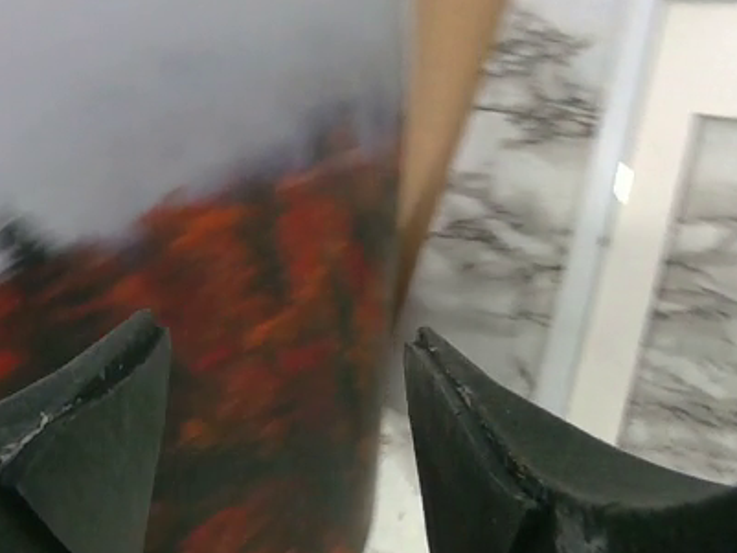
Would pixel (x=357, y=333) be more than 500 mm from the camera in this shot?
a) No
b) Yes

a

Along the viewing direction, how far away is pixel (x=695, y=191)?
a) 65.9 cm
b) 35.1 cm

b

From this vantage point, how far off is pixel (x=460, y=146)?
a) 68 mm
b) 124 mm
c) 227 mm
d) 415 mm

d

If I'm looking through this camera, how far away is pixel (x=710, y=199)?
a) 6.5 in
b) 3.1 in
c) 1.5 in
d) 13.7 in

d

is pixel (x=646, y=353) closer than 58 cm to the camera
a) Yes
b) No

a

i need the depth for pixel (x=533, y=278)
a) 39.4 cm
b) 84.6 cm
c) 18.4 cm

a

